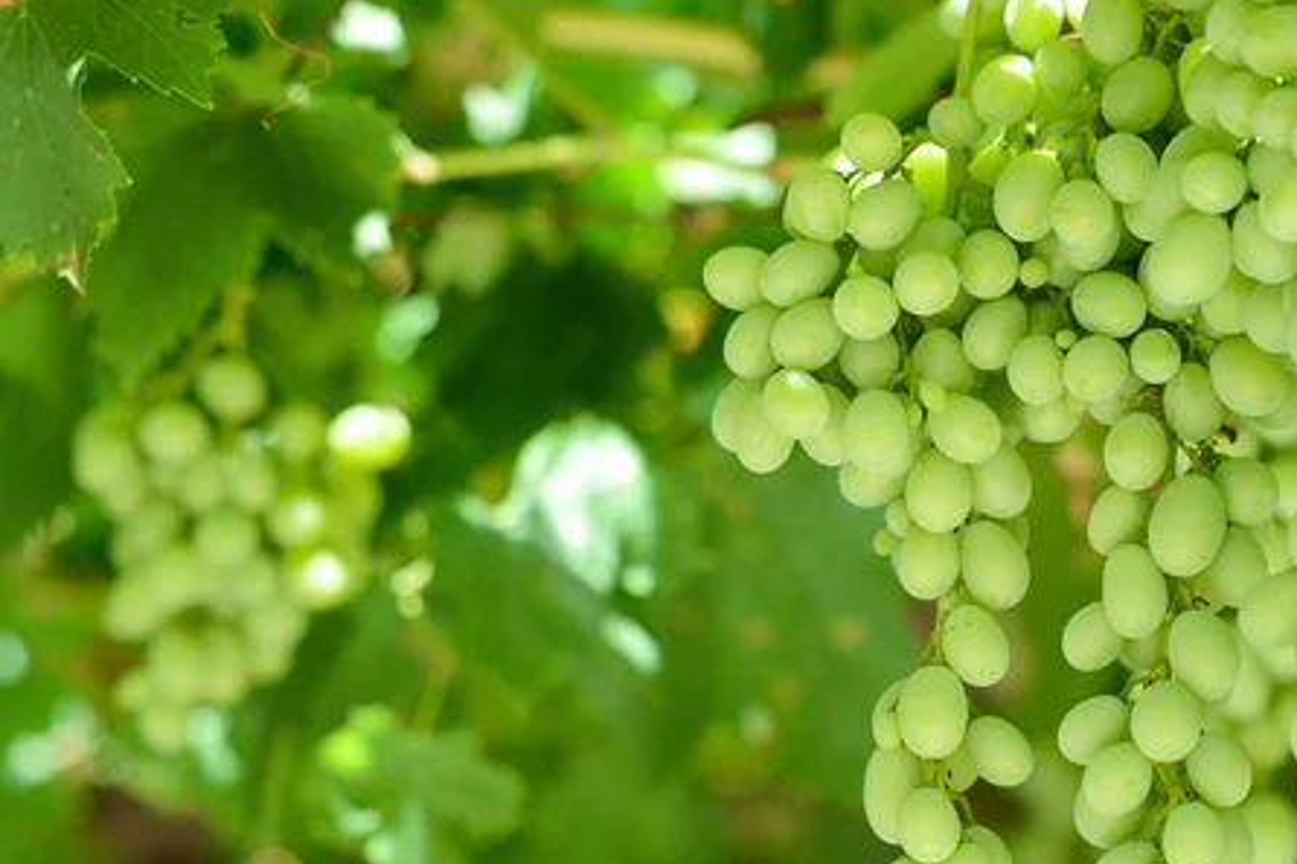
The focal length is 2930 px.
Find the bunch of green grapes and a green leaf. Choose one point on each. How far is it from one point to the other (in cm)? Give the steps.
Bunch of green grapes: at (1228, 437), depth ~ 70.0 cm
Green leaf: at (234, 216), depth ~ 87.0 cm
Gap across the image ~ 28.4 cm
Depth gap = 87.0 - 70.0 = 17.0 cm
Distance = sqrt(gap across the image**2 + depth gap**2) = sqrt(28.4**2 + 17.0**2) = 33.1 cm
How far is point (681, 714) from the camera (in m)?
1.038
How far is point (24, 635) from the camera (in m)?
1.147
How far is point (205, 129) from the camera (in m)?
0.875
